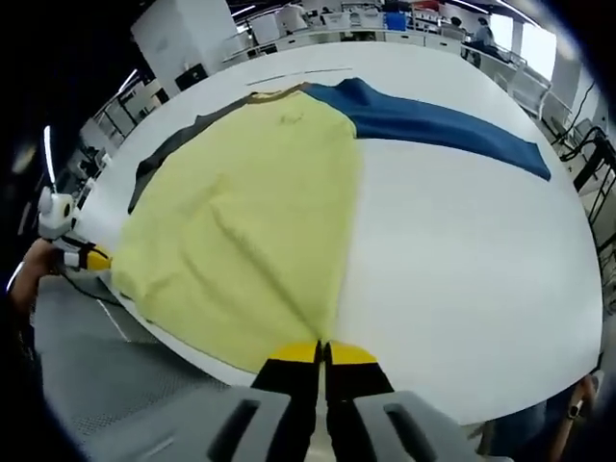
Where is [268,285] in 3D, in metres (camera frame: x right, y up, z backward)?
(-0.036, -0.028, -0.137)

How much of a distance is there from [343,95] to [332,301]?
0.945 ft

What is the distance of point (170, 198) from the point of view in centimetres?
21.9

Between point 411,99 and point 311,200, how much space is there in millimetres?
244

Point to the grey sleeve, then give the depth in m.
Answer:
(159,159), 0.296 m

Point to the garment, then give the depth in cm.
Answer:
(241, 212), 17.5 cm

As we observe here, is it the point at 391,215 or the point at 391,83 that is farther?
the point at 391,83

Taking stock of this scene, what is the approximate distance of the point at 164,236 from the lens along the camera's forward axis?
0.190 metres

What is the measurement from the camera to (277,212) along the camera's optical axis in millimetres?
168

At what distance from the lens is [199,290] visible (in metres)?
0.147

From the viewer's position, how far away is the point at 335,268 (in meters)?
0.137

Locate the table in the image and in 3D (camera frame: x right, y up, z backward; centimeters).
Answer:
(462, 289), at (10.0, -3.0, -11.3)

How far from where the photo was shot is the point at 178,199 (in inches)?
8.38

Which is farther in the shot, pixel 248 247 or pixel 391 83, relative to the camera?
pixel 391 83

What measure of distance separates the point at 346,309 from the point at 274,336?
5.1 centimetres

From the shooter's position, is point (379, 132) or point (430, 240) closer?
point (430, 240)

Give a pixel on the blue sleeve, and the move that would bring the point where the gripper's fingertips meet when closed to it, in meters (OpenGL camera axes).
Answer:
(433, 125), offset (0.126, 0.200, -0.054)

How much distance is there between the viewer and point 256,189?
186 mm

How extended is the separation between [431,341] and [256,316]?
11.9 cm

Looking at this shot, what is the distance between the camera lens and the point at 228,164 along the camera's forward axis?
0.715 ft

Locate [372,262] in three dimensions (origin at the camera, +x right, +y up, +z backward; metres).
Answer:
(0.037, -0.011, -0.135)
